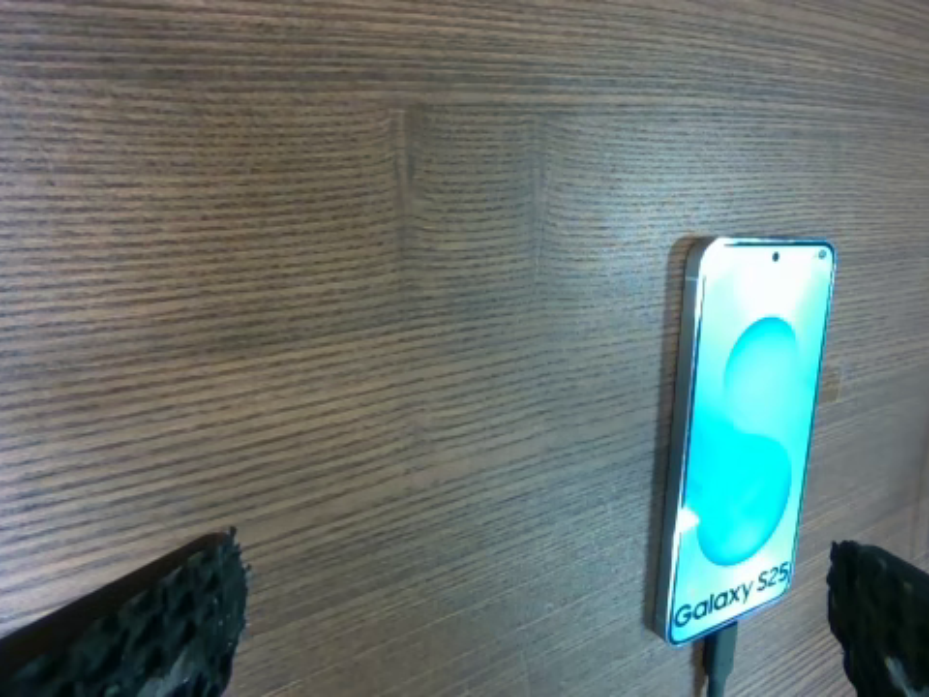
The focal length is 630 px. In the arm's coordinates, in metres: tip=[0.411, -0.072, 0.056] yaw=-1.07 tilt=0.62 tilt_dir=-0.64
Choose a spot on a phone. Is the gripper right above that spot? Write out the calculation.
Phone: at (755, 306)
Spot straight below the gripper: (386, 437)
Gap right in the image ≈ 0.123 m
Gap up in the image ≈ 0.025 m
Image right, in the arm's axes = (cos(yaw), sin(yaw)) = (cos(-1.07), sin(-1.07)) = (0.480, -0.877)
Image up, in the arm's axes = (-sin(yaw), cos(yaw)) = (0.877, 0.480)
Move = gap right × image right + gap up × image up = 0.123 × (0.480, -0.877) + 0.025 × (0.877, 0.480) = (0.081, -0.096) m
Target = tip + move = (0.411, -0.072) + (0.081, -0.096) = (0.492, -0.168) m
Distance to move = √(0.081² + (-0.096)²) = 0.126 m
Lined up (within 0.02 m)? 0.126 ≥ 0.02, so no
